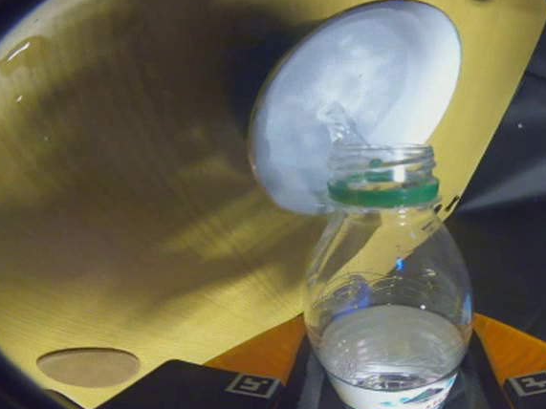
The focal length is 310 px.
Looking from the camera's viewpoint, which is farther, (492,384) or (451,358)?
(451,358)

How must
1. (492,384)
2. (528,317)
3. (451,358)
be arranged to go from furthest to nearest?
(528,317) > (451,358) > (492,384)

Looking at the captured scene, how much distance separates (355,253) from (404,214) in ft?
0.067

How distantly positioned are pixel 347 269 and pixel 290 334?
4.9 cm

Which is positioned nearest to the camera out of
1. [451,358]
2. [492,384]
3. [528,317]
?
[492,384]

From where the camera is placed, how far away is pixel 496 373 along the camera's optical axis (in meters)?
0.061

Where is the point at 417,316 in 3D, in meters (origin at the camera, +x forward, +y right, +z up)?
(0.080, 0.041, -0.040)

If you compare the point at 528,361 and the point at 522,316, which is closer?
the point at 528,361

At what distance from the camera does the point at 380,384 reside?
84 mm

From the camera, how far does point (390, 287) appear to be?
83 mm

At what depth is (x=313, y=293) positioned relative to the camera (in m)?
0.101

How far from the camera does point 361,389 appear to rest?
9.0 cm

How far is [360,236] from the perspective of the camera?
88 millimetres

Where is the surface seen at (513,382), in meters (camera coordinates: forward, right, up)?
(0.051, 0.060, -0.060)

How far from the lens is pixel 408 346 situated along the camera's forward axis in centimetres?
8.0

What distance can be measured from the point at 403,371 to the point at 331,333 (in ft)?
0.093

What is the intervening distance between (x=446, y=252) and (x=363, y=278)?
0.028 m

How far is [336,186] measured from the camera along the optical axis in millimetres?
91

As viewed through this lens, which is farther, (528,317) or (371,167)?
(528,317)

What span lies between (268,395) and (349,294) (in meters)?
0.044

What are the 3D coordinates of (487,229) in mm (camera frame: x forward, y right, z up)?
(442, 376, -55)

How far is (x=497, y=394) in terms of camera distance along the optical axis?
0.053 metres

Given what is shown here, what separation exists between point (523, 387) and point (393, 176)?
81 mm
